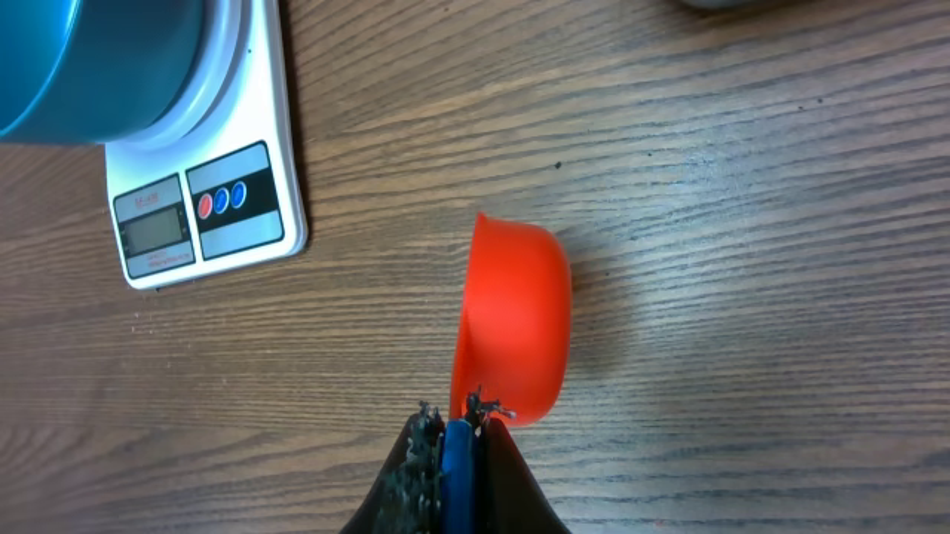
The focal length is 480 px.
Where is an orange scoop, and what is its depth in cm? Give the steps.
Location: (512, 346)
Edge pixels: (504, 405), (529, 224)
Apparent span = √((529 - 504)² + (405 - 224)²) = 183 px
Real span ≈ 5.2 cm
Distance = focal length × real span / apparent span = 480 × 5.2 / 183 = 13.6 cm
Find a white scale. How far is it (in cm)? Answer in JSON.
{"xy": [205, 205], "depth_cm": 28.1}
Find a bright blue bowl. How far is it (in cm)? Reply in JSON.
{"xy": [97, 54], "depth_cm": 20.6}
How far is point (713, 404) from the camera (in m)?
0.18
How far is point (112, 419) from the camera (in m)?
0.34
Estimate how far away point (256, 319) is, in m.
0.29
